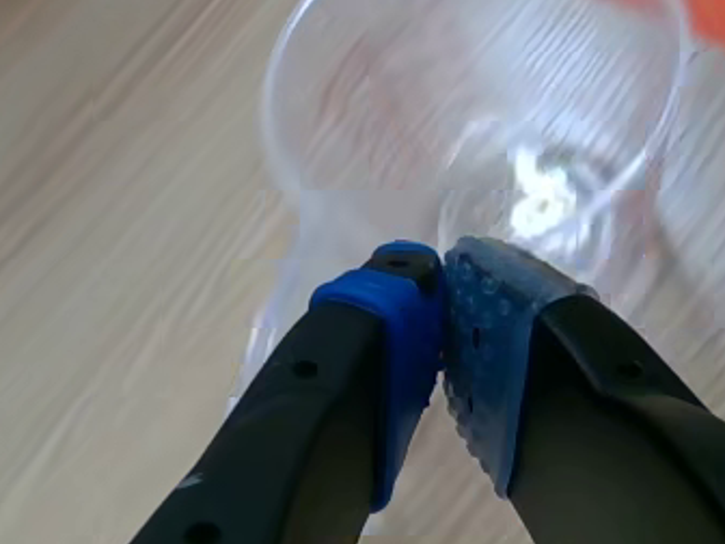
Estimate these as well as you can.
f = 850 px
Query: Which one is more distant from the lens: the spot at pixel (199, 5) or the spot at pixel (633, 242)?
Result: The spot at pixel (199, 5), it's more distant.
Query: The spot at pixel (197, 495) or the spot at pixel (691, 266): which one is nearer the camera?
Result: The spot at pixel (197, 495) is the nearer one.
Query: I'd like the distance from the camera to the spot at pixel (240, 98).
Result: I'd estimate 12.5 in.
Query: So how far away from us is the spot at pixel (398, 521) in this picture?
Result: Roughly 9.2 in from the viewpoint.
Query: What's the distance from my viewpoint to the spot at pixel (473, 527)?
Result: About 8.9 in.
